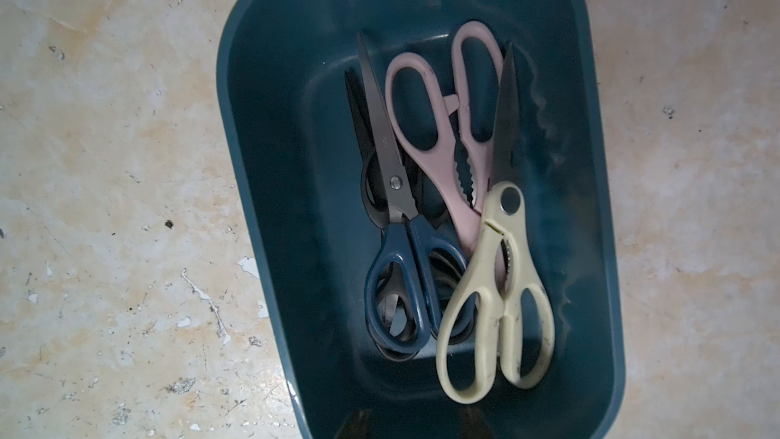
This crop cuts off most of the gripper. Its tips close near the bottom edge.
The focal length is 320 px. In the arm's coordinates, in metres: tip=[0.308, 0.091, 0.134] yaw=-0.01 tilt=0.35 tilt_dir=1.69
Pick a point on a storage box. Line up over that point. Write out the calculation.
Storage box: at (266, 166)
Going straight down, the gripper lands at: (415, 322)
Offset right in the image ≈ -0.076 m
Offset up in the image ≈ 0.080 m
Image right, in the arm's axes = (cos(yaw), sin(yaw)) = (cos(-0.01), sin(-0.01)) = (1.000, -0.010)
Image up, in the arm's axes = (-sin(yaw), cos(yaw)) = (0.010, 1.000)
Move = offset right * image right + offset up * image up = -0.076 * (1.000, -0.010) + 0.080 * (0.010, 1.000) = (-0.075, 0.081) m
New position = tip + move = (0.308, 0.091) + (-0.075, 0.081) = (0.233, 0.172) m
Distance to move = sqrt((-0.075)^2 + 0.081^2) = 0.110 m
Already lined up (within 0.02 m)? 0.110 >= 0.02, so no
